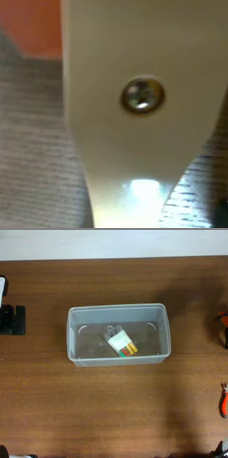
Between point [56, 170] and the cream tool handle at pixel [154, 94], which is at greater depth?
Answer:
point [56, 170]
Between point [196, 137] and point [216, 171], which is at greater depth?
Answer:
point [216, 171]
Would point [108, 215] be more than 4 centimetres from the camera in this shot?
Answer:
yep
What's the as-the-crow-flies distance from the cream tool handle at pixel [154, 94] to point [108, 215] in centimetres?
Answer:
around 3.9 centimetres
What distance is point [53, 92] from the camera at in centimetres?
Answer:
around 7.4 centimetres
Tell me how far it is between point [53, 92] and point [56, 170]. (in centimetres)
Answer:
around 2.9 centimetres
